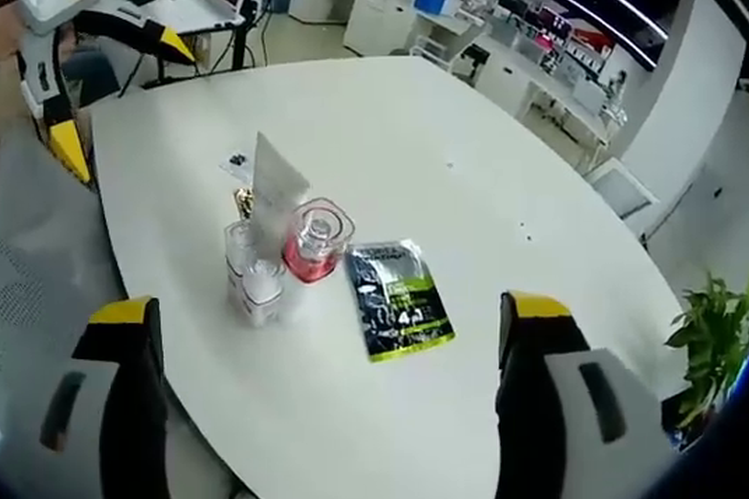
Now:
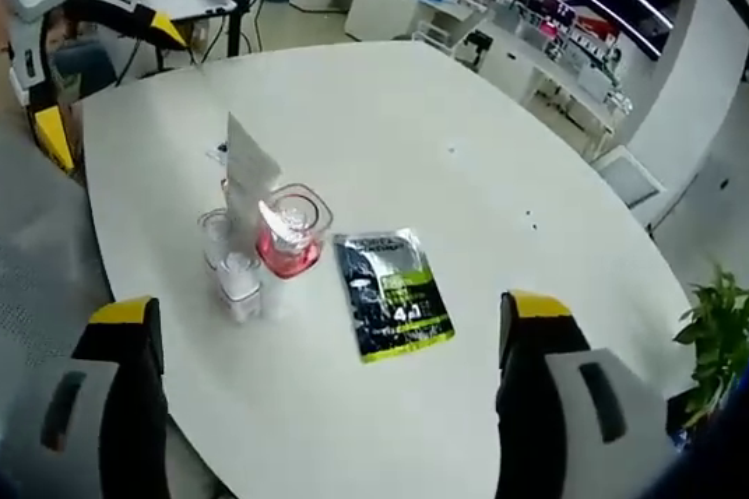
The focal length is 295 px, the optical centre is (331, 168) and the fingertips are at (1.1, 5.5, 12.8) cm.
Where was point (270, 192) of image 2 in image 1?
[298, 205]
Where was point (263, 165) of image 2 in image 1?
[291, 180]
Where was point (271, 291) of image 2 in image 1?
[291, 295]
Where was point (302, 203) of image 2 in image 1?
[327, 215]
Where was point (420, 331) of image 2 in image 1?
[423, 333]
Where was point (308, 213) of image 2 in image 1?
[332, 224]
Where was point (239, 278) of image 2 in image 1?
[264, 283]
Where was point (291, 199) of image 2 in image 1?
[317, 211]
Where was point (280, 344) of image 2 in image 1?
[294, 346]
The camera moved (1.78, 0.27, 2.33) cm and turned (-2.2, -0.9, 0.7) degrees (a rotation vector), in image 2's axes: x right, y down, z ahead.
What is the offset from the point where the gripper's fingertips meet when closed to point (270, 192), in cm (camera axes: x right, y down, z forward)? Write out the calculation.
Same point in image 1: (298, 205)
Lens distortion: small
Corrected for the turn = (298, 205) rotated by (2.2, 0.9, -0.7) degrees = (303, 194)
Shift in x = 303 - 270 = 33 px
Pixels from centre = 303 - 331 = -28 px
Depth = (focal length × move right - pixels from centre × move ahead) / shift = (295 × 1.78 - (-28) × 2.33) / 33 = (525.1 - (-65.24)) / 33 = 590.34 / 33 = 17.9 cm
Right of the camera = (x - centre x) × depth / focal length = (270 - 331) × 17.9 / 295 = -3.7 cm
Down from the camera = (y - centre y) × depth / focal length = (192 - 168) × 17.9 / 295 = 1.5 cm
From the fingertips = (right, down, depth) - fingertips = (-3.7, 1.5, 17.9) - (1.1, 5.5, 12.8) = (-4.8, -4.0, 5.1) cm
Between the fingers? no
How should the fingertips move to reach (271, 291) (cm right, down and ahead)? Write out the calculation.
Same point in image 1: (291, 295)
Lens distortion: small
Corrected for the turn = (291, 295) rotated by (2.2, 0.9, -0.7) degrees = (298, 282)
Shift in x = 298 - 271 = 27 px
Pixels from centre = 298 - 331 = -33 px
Depth = (focal length × move right - pixels from centre × move ahead) / shift = (295 × 1.78 - (-33) × 2.33) / 27 = (525.1 - (-76.89)) / 27 = 601.99 / 27 = 22.3 cm
Right of the camera ≈ -4.8 cm
Down from the camera ≈ 10.1 cm
From the fingertips = (right, down, depth) - fingertips = (-4.8, 10.1, 22.3) - (1.1, 5.5, 12.8) = (-5.9, 4.6, 9.5) cm
Between the fingers? no
